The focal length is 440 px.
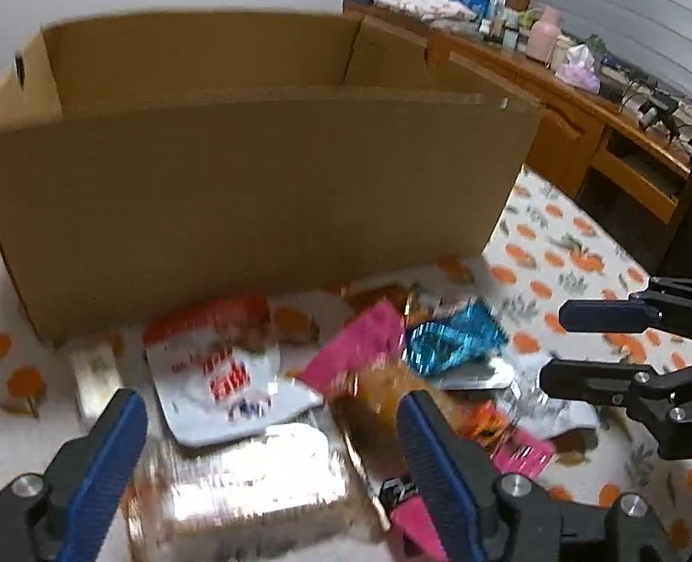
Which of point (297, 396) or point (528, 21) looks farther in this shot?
point (528, 21)

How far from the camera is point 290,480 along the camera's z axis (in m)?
0.153

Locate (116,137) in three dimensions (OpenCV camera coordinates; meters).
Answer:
(-0.082, -0.053, 0.138)

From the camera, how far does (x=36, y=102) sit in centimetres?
20.9

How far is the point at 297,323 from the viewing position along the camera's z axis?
9.42 inches

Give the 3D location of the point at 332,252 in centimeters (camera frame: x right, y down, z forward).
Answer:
(-0.7, -1.6, 24.5)

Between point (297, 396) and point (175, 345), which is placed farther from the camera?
point (175, 345)

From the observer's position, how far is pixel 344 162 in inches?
7.87

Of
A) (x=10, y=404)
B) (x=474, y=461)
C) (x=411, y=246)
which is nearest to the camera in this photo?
(x=474, y=461)

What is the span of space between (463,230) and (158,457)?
23.3 cm

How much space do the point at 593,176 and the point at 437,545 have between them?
145.6 centimetres

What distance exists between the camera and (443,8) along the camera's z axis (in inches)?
64.26

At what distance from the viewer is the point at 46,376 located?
17.5 cm

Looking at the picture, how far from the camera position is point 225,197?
18.3 cm

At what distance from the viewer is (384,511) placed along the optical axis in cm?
16.3

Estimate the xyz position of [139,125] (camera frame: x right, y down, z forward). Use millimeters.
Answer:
(-73, -57, 139)

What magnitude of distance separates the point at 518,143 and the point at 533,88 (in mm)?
1340

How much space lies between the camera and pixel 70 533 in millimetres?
56

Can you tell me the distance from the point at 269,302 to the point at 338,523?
13.0 cm

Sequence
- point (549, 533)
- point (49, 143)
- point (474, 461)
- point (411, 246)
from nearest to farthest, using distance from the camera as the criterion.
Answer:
point (549, 533)
point (474, 461)
point (49, 143)
point (411, 246)

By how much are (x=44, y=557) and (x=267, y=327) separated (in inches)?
6.90

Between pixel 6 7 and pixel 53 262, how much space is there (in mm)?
1982

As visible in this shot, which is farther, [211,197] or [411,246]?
[411,246]
